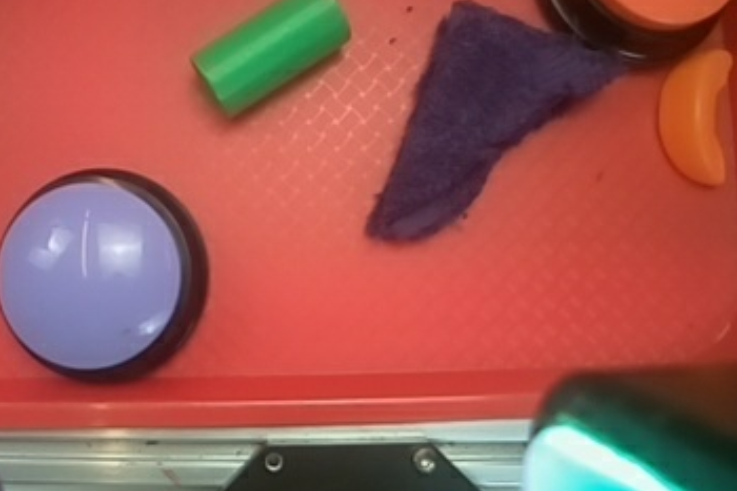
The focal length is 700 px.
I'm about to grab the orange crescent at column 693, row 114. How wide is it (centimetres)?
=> roughly 2.9 centimetres
